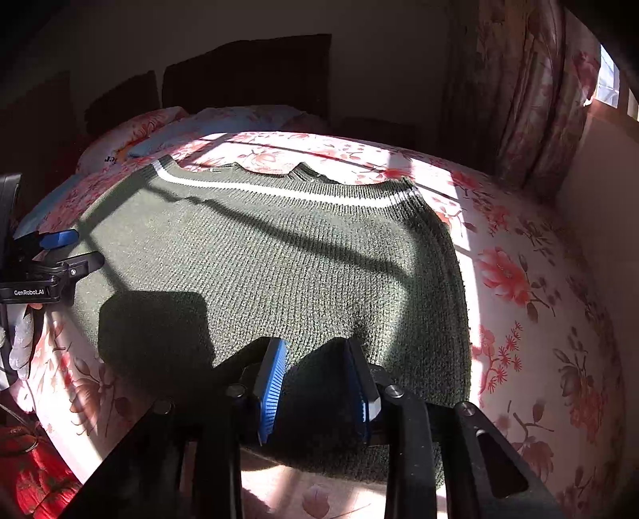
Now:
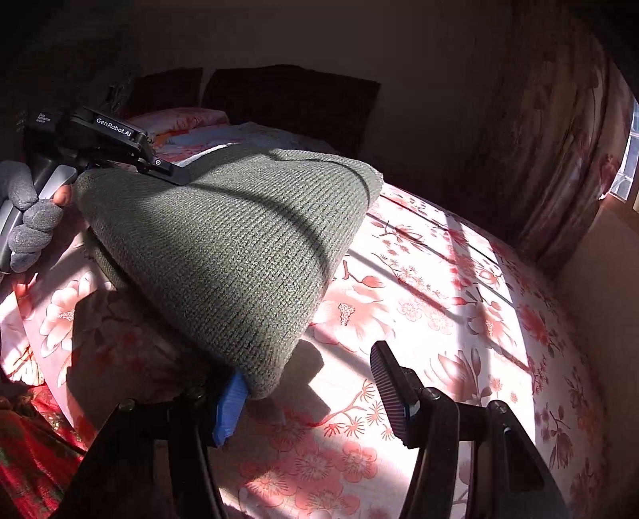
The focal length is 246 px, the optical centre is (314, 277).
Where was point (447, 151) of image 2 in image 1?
[418, 85]
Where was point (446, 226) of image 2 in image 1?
[386, 166]
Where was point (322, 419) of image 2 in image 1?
hidden
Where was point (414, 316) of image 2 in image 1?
hidden
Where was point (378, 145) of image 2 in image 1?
[344, 94]
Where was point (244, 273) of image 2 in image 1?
moved
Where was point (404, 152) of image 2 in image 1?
[373, 95]
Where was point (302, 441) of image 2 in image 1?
hidden
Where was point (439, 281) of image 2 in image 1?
hidden
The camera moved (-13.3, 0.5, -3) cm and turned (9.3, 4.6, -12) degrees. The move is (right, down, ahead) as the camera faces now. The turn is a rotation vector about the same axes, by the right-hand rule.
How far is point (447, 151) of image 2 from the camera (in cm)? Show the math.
Same point in image 1: (418, 85)
Lens distortion: too large to triangulate
Estimated depth: about 133.1 cm
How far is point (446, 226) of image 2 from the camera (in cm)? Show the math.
Same point in image 1: (386, 166)
Lens distortion: too large to triangulate
Estimated depth: about 39.7 cm
